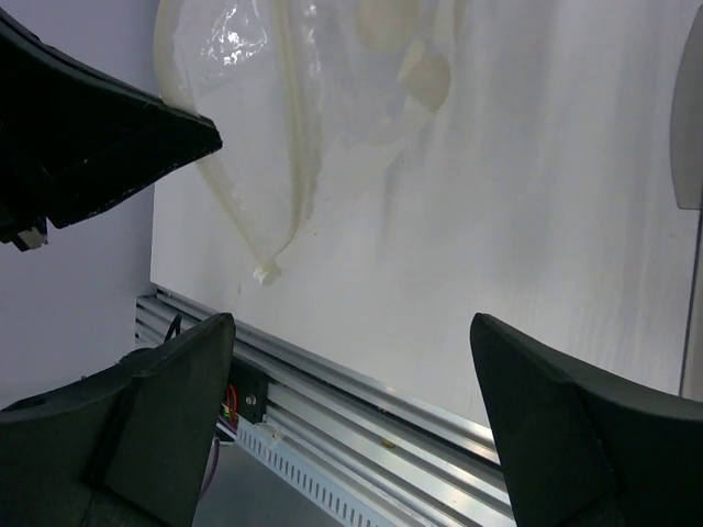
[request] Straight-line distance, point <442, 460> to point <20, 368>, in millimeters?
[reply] about 693mm
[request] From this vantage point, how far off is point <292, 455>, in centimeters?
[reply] about 51.5cm
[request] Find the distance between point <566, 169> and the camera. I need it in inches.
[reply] about 11.9in
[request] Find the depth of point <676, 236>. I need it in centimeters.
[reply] about 26.2cm
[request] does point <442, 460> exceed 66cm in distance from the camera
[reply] nope
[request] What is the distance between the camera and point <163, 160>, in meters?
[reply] about 0.209m
